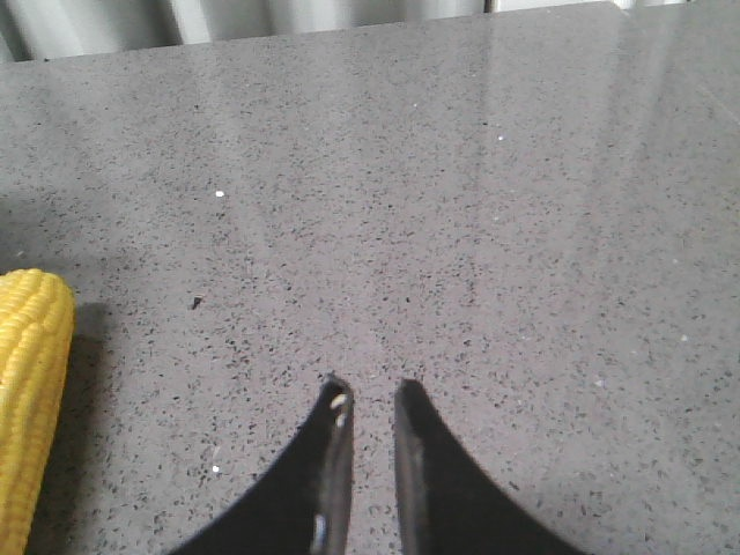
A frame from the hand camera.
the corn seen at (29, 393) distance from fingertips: 0.168 meters
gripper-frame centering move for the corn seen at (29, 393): 0.131 meters left, then 0.052 meters down
